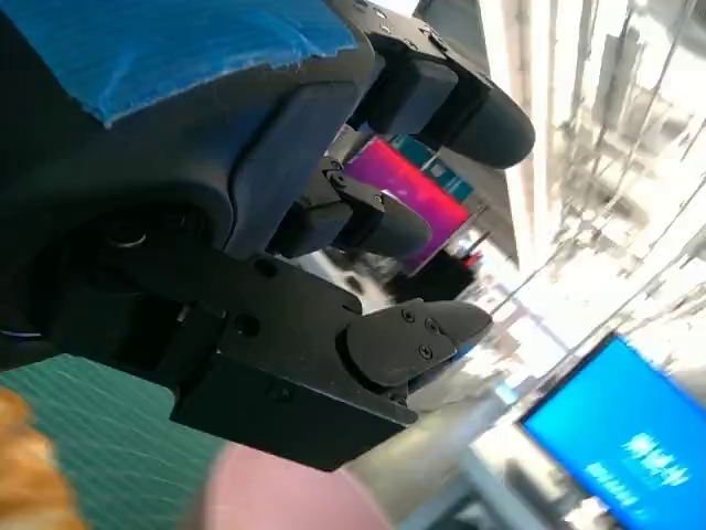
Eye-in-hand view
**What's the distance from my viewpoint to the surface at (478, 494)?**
45.9 inches

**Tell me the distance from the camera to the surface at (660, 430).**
41.6 inches

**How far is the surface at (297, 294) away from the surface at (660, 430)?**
51.5 inches

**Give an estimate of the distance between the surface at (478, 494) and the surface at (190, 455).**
40.9 inches

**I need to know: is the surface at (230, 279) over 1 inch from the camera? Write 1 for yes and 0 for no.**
1

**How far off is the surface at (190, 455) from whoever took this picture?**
14.4 inches

